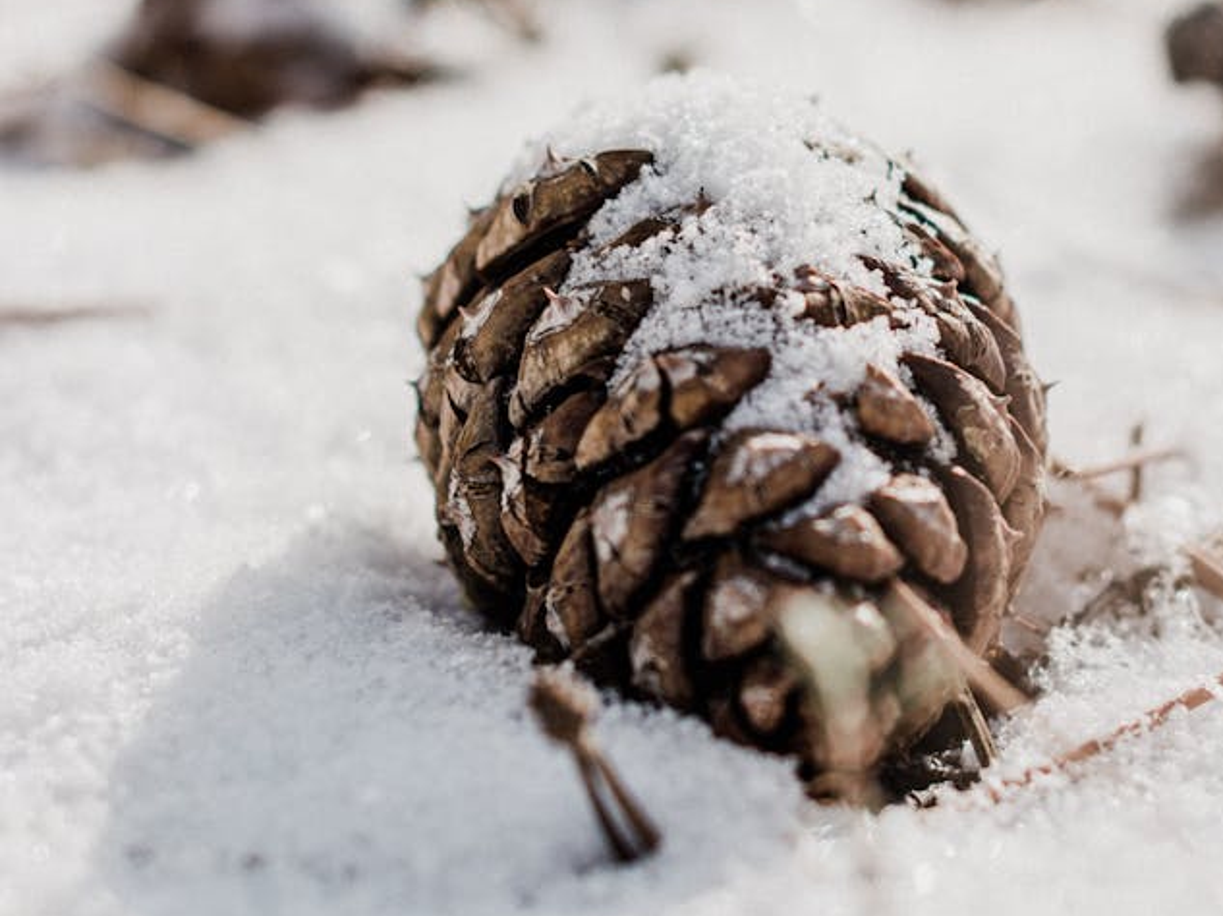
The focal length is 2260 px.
distance the dry twig at pixel <592, 762> and the pine cone at pixel <737, 426>
=> ~3.1 cm
Compute the depth of the dry twig at pixel <592, 762> in camera coordinates.
=> Depth: 17.3 cm.
what is distance of the pine cone at pixel <737, 426> to the camera
=> About 18.6 cm.
